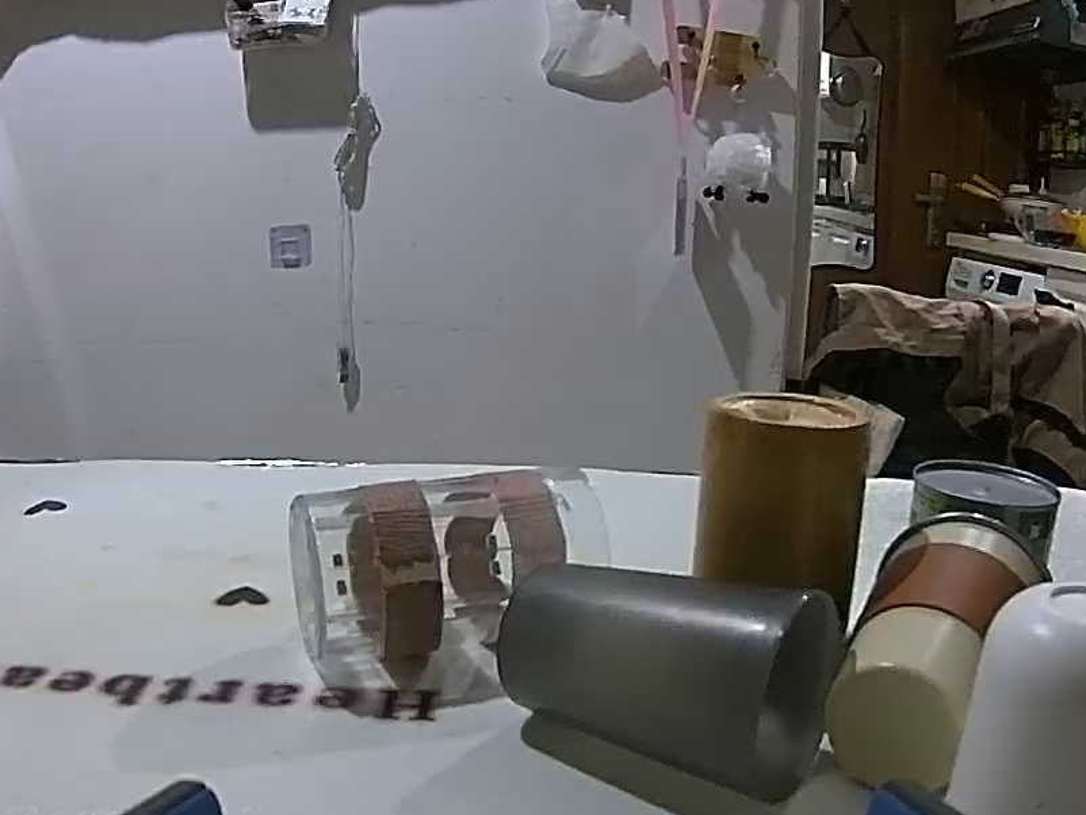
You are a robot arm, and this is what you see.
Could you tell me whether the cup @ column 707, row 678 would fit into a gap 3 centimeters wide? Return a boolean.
False
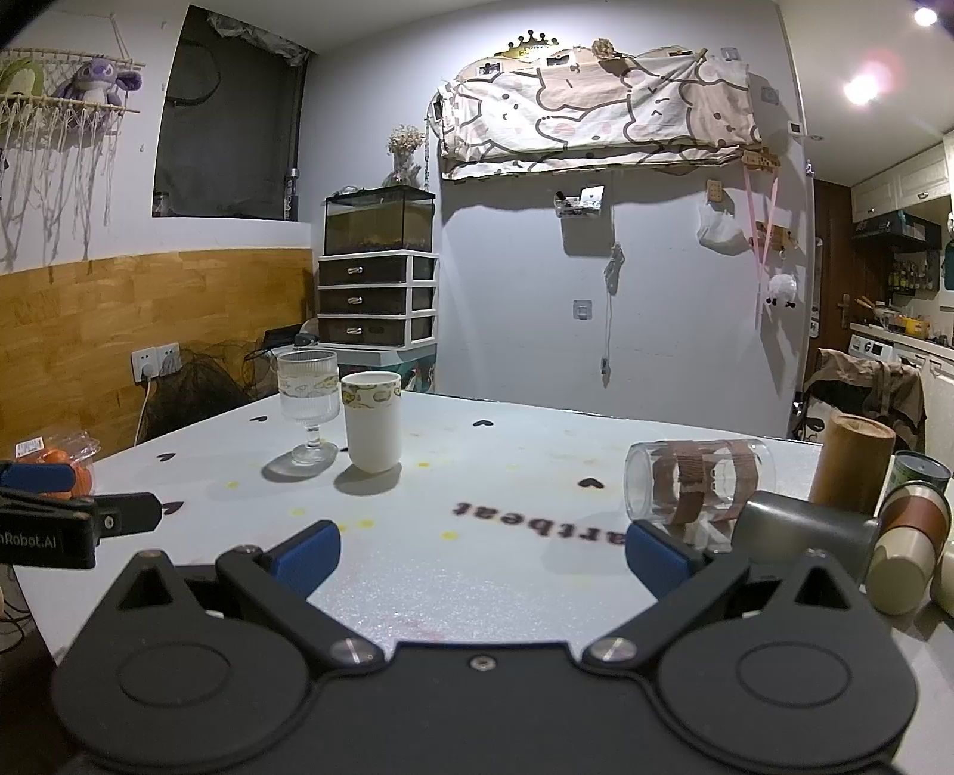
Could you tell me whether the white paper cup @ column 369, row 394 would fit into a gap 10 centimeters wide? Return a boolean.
True
